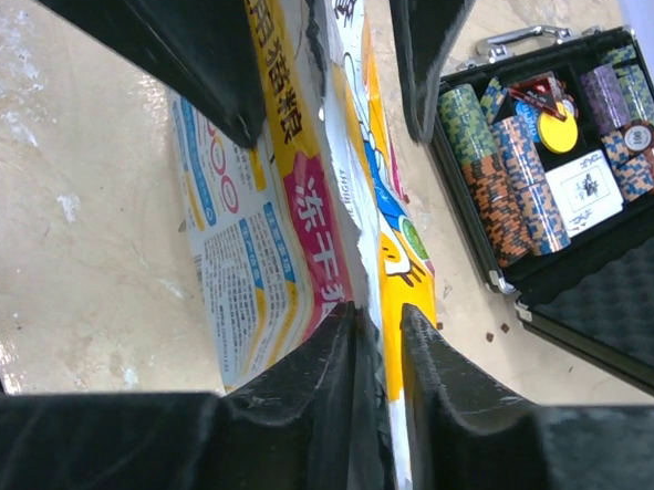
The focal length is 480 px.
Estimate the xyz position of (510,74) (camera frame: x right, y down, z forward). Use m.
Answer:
(0.181, -0.168, 0.457)

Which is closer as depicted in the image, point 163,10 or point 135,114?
point 163,10

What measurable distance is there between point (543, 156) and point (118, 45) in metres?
0.463

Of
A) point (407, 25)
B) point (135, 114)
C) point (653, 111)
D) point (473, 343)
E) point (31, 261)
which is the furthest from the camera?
point (653, 111)

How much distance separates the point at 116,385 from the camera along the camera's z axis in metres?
0.360

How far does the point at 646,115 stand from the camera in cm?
49.2

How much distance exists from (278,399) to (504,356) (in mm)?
428

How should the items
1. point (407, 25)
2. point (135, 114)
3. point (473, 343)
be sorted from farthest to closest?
point (473, 343) > point (135, 114) > point (407, 25)

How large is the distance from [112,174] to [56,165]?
0.035 m

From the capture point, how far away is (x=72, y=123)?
37.2cm

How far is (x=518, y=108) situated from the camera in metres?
0.472

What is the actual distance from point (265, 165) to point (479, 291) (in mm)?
337

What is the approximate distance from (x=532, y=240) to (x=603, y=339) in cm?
11.7

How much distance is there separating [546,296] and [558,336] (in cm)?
5.7

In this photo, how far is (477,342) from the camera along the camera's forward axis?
449 mm

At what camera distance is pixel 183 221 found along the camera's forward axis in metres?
0.386

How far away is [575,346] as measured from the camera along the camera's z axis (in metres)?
0.364

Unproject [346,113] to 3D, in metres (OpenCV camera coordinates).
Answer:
(0.006, -0.038, 0.139)

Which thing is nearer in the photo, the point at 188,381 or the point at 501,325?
the point at 188,381

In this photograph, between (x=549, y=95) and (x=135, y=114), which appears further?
(x=549, y=95)

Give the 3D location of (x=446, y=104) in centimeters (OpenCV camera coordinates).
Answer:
(10.8, -12.6, 42.4)

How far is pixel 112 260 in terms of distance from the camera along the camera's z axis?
36.9 centimetres

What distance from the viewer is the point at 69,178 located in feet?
1.205
